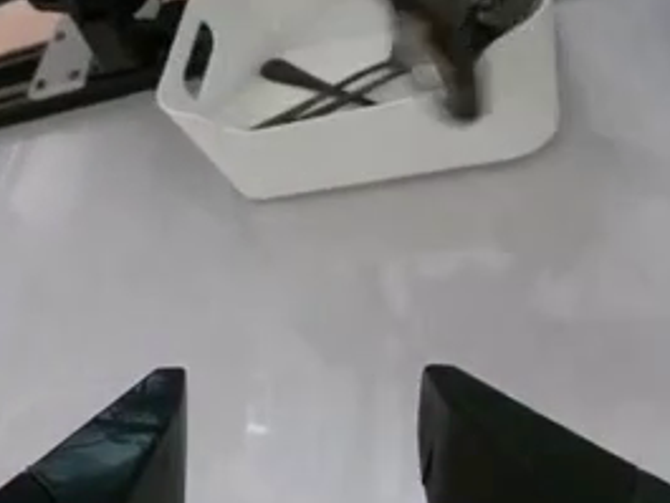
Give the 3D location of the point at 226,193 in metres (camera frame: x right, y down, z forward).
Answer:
(-0.067, -0.035, 0.493)

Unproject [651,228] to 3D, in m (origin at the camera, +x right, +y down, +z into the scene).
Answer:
(0.138, -0.010, 0.387)

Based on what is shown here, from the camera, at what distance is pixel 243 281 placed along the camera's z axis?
44.6cm

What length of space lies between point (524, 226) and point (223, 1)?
223 millimetres

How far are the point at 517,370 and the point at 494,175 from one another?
0.372 feet

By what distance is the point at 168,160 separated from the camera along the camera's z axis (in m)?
0.53

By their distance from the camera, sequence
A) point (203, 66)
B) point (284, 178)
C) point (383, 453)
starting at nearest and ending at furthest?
point (383, 453), point (284, 178), point (203, 66)

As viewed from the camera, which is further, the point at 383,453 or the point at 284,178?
the point at 284,178

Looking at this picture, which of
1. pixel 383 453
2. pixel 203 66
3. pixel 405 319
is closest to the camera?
pixel 383 453

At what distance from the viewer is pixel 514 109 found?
0.41 meters

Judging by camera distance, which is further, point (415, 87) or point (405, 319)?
point (415, 87)

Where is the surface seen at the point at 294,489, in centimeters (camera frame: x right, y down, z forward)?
(-1.9, 10.6, 36.3)

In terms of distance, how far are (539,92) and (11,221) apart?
13.93 inches

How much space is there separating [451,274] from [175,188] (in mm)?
195

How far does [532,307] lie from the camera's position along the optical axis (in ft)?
1.25

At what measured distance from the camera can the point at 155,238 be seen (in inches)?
19.24

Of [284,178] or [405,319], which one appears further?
[284,178]

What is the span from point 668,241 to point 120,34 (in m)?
0.36

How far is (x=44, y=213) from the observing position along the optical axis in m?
0.54

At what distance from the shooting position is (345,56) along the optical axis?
509mm

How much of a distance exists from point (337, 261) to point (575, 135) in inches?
5.29

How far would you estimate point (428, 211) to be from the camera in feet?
1.43

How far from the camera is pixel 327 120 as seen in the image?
41.0 cm
